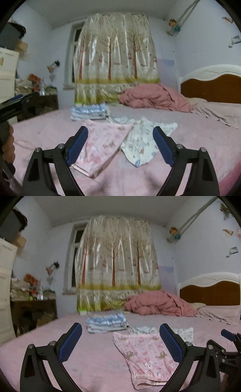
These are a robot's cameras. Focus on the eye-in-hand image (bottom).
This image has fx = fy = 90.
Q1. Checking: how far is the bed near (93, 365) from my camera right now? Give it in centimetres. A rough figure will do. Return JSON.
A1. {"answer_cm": 27}

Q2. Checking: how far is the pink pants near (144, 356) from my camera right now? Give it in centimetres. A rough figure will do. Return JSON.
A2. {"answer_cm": 30}

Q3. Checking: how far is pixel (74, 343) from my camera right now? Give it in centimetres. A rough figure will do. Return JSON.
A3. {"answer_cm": 8}

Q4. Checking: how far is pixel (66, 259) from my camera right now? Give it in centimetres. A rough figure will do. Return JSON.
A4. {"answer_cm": 145}

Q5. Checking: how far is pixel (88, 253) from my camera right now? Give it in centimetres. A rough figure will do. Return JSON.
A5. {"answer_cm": 136}

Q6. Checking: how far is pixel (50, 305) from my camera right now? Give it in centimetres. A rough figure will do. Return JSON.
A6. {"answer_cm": 124}

